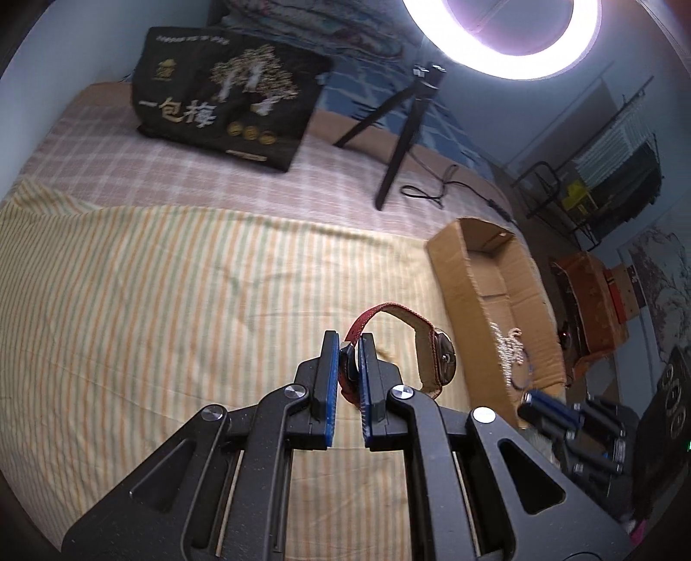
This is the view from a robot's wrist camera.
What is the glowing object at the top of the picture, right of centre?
It is a lit ring light.
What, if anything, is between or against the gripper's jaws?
A watch with a reddish strap
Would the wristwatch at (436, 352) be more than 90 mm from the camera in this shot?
yes
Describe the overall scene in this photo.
A robot gripper is working above a surface covered with a striped cloth, with a checked fabric beyond it. A dark printed bag, a black tripod, a bright ring light and an open cardboard box are arranged around the cloth. Furniture and hanging items can be seen in the dim room at the right.
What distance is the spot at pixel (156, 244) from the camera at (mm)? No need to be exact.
Close to 195 mm.
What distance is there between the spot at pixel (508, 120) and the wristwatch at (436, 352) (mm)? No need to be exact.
Around 2070 mm.
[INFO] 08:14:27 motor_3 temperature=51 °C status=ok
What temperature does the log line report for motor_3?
The log line reports 51 °C for motor_3.
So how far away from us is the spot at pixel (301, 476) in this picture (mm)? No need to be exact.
Looks like 164 mm.
